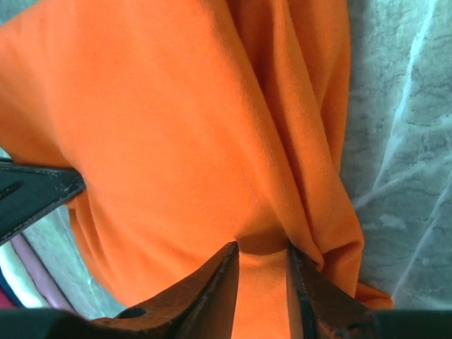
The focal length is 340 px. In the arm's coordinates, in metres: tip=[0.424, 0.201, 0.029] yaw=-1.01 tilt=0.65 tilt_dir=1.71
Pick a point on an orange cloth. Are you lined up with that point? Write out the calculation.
Orange cloth: at (195, 111)
Going straight down, the gripper lands at: (261, 250)
Offset right in the picture: about -0.022 m
Offset up in the picture: about 0.059 m
Picture right, in the arm's axes = (cos(yaw), sin(yaw)) = (cos(-1.01), sin(-1.01)) = (0.532, -0.847)
Picture up, in the arm's axes = (-sin(yaw), cos(yaw)) = (0.847, 0.532)
Move = offset right * picture right + offset up * picture up = -0.022 * (0.532, -0.847) + 0.059 * (0.847, 0.532) = (0.038, 0.050) m
Goal = tip + move = (0.424, 0.201) + (0.038, 0.050) = (0.462, 0.251) m
Distance to move = sqrt(0.038^2 + 0.050^2) = 0.063 m
Lined up (within 0.02 m)? 0.063 >= 0.02, so no
